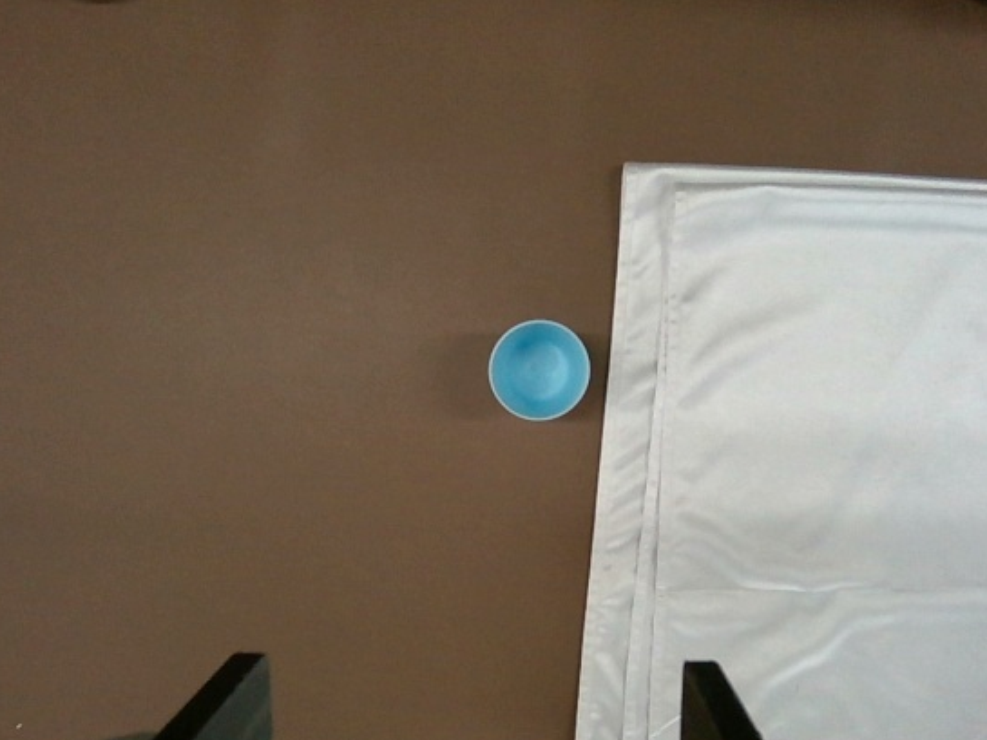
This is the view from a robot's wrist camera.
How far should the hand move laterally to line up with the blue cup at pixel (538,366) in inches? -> Right 0.9 in
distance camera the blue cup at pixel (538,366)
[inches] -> 23.4 in
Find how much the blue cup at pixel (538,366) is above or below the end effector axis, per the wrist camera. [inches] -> Up 3.0 in
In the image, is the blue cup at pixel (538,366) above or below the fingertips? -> Above
